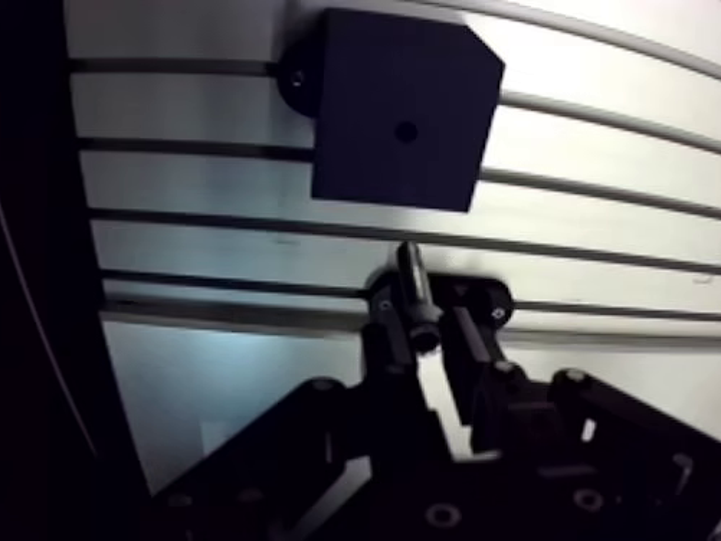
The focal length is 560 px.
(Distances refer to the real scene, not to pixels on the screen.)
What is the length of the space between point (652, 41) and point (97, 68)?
317 mm

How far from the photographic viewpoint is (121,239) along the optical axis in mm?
337

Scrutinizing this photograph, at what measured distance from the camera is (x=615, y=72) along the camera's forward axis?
11.09 inches

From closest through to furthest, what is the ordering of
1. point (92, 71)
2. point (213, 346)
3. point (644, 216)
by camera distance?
point (92, 71), point (644, 216), point (213, 346)

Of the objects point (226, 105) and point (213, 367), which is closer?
point (226, 105)

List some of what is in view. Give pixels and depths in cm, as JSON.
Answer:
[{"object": "slotted table", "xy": [669, 187], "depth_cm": 33.1}, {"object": "dark blue block", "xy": [360, 157], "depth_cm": 23.6}]

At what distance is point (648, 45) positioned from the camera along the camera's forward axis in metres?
0.277

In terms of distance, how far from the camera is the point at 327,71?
211 mm

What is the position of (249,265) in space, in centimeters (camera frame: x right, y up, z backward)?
(-7.2, 0.3, -35.6)

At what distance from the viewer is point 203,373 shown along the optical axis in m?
0.401

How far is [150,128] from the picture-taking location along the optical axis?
291 millimetres

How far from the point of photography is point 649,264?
14.82 inches

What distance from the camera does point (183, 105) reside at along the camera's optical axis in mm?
285

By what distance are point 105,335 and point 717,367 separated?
1.750 ft

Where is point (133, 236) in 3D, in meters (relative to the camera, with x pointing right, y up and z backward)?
(-0.147, 0.022, -0.336)

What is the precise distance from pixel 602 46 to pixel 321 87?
170 mm

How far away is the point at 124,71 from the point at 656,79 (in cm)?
30.8

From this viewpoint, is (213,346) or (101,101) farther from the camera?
(213,346)
